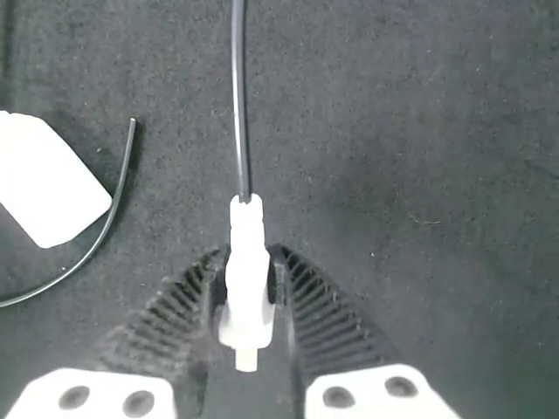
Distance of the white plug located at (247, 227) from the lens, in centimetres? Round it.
Roughly 12 cm from the viewpoint.

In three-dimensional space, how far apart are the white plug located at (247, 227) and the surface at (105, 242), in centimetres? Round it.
My estimate is 9 cm.

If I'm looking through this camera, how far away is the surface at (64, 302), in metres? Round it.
I'd say 0.18 m.

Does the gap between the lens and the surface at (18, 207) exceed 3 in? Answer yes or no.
Yes

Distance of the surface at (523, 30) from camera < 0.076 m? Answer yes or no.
No

